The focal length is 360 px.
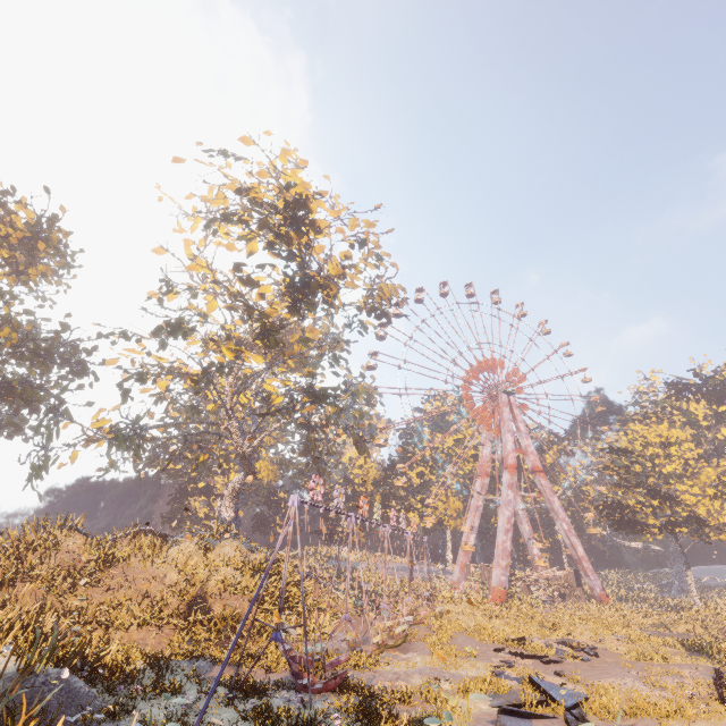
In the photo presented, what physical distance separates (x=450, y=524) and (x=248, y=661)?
1816 inches

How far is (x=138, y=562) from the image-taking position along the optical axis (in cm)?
2136

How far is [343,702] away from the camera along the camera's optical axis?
11812 mm

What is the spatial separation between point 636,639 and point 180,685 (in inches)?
1051

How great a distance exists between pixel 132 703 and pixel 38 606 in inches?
408

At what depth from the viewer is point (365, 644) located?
20.9 meters

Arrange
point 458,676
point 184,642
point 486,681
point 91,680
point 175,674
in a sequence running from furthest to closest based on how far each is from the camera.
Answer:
point 184,642 → point 458,676 → point 486,681 → point 175,674 → point 91,680

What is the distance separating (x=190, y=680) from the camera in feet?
41.4

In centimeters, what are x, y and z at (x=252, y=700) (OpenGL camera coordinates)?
(-349, -1066, -1147)

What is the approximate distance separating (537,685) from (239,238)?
24631 millimetres

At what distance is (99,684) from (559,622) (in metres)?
28.9

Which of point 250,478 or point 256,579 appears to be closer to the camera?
point 250,478

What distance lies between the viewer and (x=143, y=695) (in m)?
11.2

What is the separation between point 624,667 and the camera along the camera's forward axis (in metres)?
16.5

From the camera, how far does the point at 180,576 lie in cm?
2052

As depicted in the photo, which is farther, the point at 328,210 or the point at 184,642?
the point at 328,210

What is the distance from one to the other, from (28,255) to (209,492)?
127ft

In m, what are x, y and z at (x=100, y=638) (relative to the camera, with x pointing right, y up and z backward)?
(-11.33, -11.86, -15.66)

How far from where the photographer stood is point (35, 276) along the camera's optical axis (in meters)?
34.4

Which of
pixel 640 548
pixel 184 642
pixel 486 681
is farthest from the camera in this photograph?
pixel 640 548

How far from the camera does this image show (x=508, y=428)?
51.0m

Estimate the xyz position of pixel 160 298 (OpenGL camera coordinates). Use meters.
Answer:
(-11.02, 3.49, -19.75)

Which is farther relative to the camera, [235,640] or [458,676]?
[458,676]
